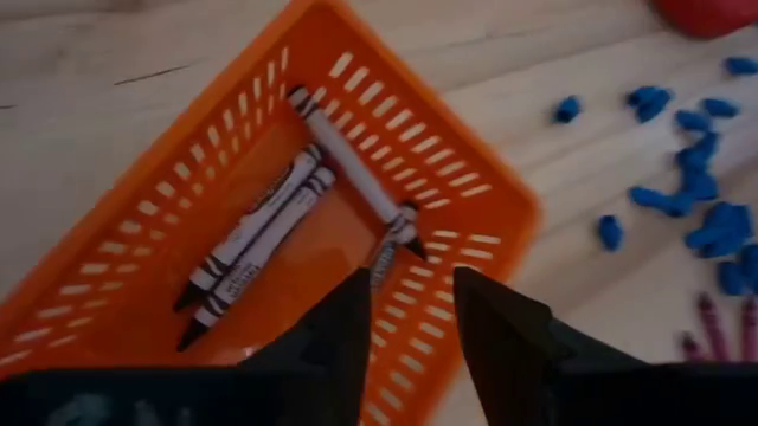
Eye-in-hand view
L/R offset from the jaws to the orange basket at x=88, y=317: Left: 10.8cm
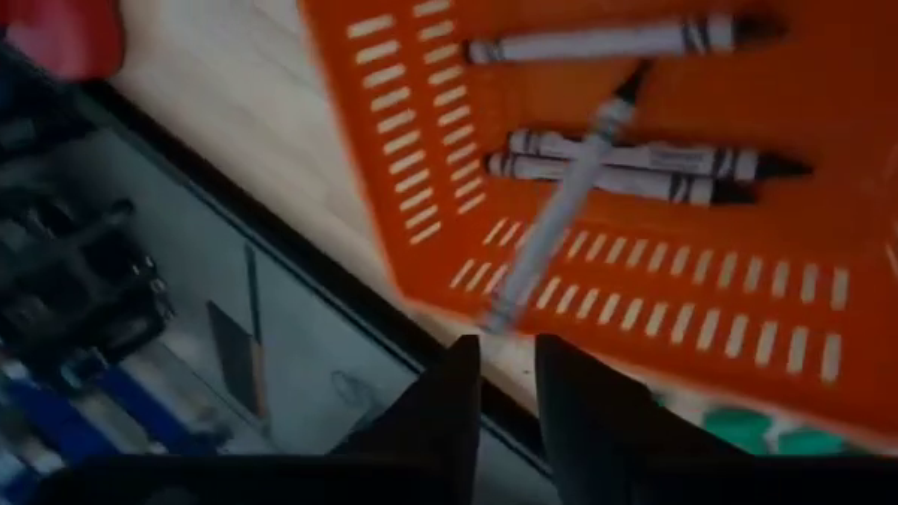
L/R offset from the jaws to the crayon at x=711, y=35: Right: 5.1cm
